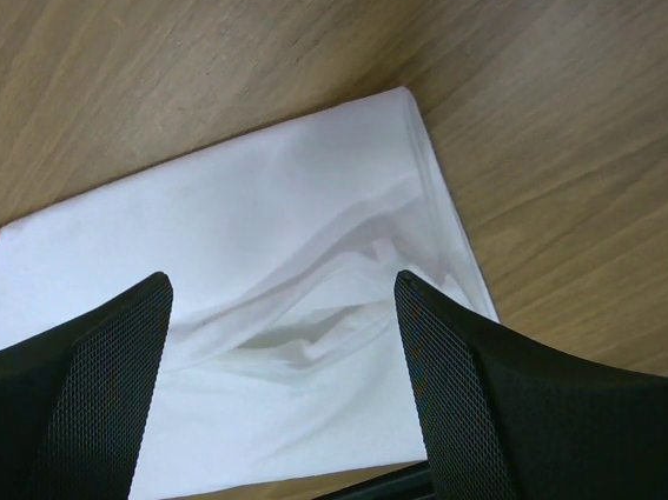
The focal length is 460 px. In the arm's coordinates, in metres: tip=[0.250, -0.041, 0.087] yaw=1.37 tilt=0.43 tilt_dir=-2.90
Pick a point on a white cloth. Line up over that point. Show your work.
White cloth: at (280, 230)
Going straight down, the gripper lands at: (314, 193)
Error right in the image ≈ -0.016 m
Error up in the image ≈ -0.022 m
Image right, in the arm's axes = (cos(yaw), sin(yaw)) = (cos(1.37), sin(1.37)) = (0.199, 0.980)
Image up, in the arm's axes = (-sin(yaw), cos(yaw)) = (-0.980, 0.199)
Move = error right × image right + error up × image up = -0.016 × (0.199, 0.980) + (-0.022) × (-0.980, 0.199) = (0.018, -0.020) m
Target = tip + move = (0.250, -0.041) + (0.018, -0.020) = (0.268, -0.061) m
Length of the move = √(0.018² + (-0.020)²) = 0.027 m
Lined up before moving (within 0.02 m)? 0.027 ≥ 0.02, so no
